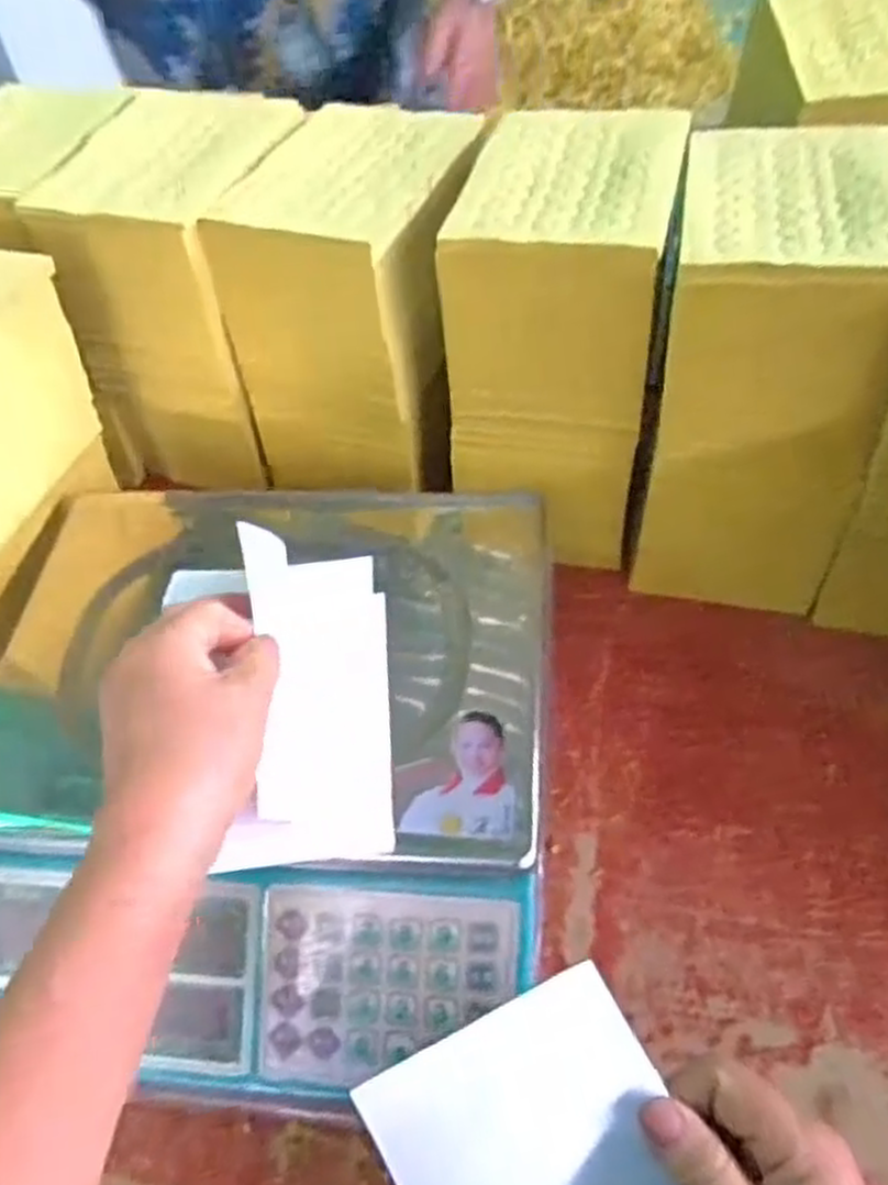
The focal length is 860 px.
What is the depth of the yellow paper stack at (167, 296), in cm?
62.5
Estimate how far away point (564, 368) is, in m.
0.509
